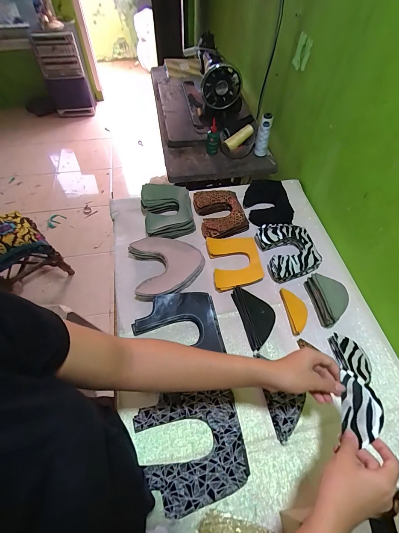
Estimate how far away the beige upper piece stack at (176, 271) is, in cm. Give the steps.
Endpoints: (129, 253), (202, 254)
Physical size ≈ 18.4 cm
Size in the image = √((202 − 129)² + (254 − 253)²) = 73 px
Focal length ≈ 270 px
Depth = focal length × physical size ÷ size in the image = 270 × 18.4 ÷ 73 = 68.1 cm
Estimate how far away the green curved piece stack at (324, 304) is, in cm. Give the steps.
Endpoints: (312, 273), (334, 324)
Physical size ≈ 12.6 cm
Size in the image = √((334 − 312)² + (324 − 273)²) = 56 px
Depth = focal length × physical size ÷ size in the image = 270 × 12.6 ÷ 56 = 60.8 cm
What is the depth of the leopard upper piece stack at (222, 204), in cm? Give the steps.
Endpoints: (195, 211), (244, 211)
Physical size ≈ 14.3 cm
Size in the image = 244 − 195 = 49 px
Depth = focal length × physical size ÷ size in the image = 270 × 14.3 ÷ 49 = 78.8 cm
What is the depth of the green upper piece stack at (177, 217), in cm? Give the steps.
Endpoints: (168, 184), (168, 238)
Physical size ≈ 15.4 cm
Size in the image = 238 − 184 = 54 px
Depth = focal length × physical size ÷ size in the image = 270 × 15.4 ÷ 54 = 77.0 cm
